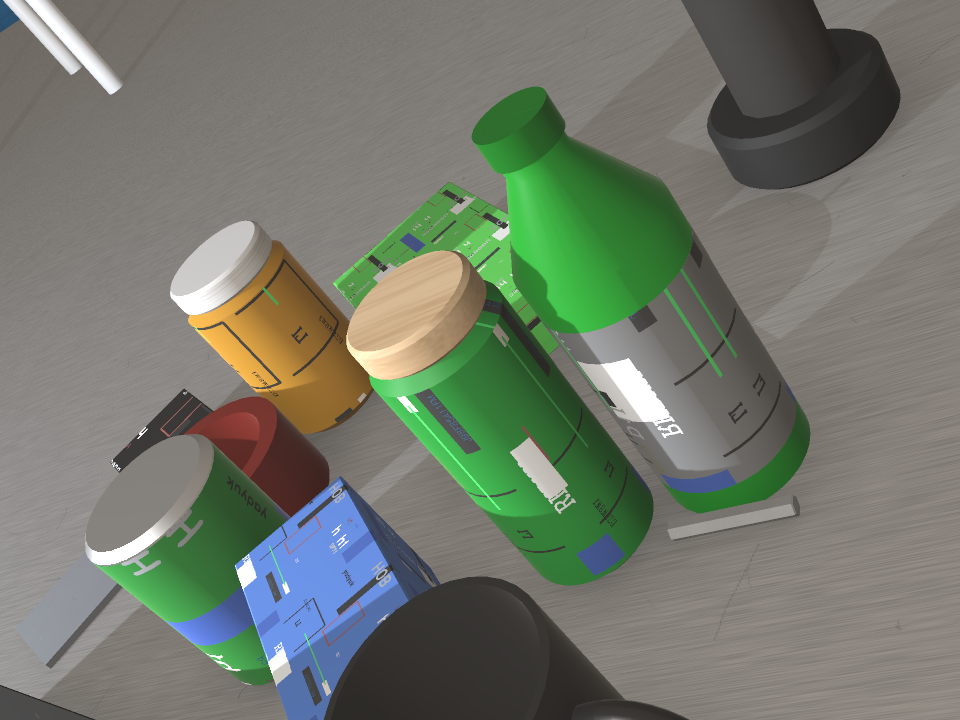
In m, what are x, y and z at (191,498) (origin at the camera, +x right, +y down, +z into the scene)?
(-0.125, 0.060, 0.497)

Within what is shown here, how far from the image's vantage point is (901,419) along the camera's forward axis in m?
0.450

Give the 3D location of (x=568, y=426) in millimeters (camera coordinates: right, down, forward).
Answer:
(34, 26, 441)

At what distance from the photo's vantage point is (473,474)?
0.440m

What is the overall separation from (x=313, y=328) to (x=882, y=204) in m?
0.311

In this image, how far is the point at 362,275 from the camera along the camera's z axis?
71.7cm

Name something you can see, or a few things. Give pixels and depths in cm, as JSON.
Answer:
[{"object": "jar", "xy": [500, 417], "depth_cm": 42.2}, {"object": "bottle", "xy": [642, 311], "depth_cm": 40.3}]

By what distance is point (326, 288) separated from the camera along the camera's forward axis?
83.2 centimetres

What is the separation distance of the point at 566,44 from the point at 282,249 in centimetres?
35.4

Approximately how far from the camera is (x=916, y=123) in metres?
0.576

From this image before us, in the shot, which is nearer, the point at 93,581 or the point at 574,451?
the point at 574,451

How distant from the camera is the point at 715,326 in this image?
421mm

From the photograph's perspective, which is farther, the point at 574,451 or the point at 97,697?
the point at 97,697

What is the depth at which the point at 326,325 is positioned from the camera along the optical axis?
0.662 metres

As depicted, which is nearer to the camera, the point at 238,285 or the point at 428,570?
the point at 428,570

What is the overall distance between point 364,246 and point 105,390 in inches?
10.24

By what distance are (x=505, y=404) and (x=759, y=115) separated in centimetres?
26.0

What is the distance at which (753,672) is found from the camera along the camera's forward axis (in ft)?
1.338
